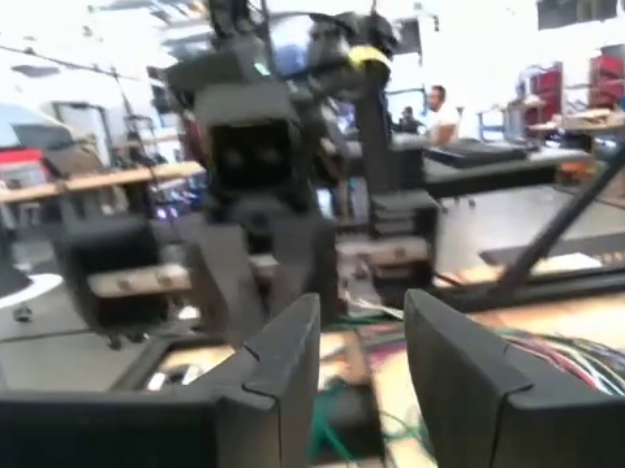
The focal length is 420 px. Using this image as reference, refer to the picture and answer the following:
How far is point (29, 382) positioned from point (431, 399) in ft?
9.04

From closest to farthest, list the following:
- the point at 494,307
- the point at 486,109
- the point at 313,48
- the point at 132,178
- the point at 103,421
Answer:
the point at 103,421, the point at 313,48, the point at 494,307, the point at 132,178, the point at 486,109

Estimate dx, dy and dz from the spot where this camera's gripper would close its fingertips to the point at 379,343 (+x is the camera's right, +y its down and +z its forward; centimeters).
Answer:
(7.4, 12.4, 44.1)

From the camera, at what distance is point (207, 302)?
0.669ft

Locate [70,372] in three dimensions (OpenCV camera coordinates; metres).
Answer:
(-1.300, 0.748, 2.293)

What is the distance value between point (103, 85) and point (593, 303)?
5415 millimetres

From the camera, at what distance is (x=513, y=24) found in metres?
4.59

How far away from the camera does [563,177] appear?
3.239 ft

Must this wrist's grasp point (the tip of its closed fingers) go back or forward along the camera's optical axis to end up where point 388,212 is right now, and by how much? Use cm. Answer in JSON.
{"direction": "forward", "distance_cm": 11.6}

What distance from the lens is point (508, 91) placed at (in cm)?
473.9

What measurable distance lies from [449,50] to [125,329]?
5.17m

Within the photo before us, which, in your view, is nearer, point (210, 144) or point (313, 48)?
point (210, 144)

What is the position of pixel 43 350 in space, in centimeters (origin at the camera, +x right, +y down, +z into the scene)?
(-165.7, 72.0, 263.0)

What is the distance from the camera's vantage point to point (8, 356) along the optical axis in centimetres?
263.4

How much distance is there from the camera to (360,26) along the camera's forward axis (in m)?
0.47

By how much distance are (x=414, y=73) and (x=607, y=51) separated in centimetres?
212.3

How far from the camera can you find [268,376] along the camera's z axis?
0.06 m

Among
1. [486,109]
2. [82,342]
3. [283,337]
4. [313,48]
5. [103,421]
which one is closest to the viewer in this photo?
[103,421]

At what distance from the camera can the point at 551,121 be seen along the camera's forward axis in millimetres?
4746

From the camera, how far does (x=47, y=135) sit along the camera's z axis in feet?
12.29

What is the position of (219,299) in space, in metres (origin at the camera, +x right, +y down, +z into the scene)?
(-0.044, 0.031, 0.202)

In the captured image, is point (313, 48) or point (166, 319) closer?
point (166, 319)

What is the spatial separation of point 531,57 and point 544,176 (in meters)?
4.58

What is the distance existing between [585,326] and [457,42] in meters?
4.87

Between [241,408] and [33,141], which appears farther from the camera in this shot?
[33,141]

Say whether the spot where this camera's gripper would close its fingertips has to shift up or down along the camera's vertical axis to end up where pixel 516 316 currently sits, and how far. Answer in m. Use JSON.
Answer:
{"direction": "down", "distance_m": 0.096}

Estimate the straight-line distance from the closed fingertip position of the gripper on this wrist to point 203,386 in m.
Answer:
0.06
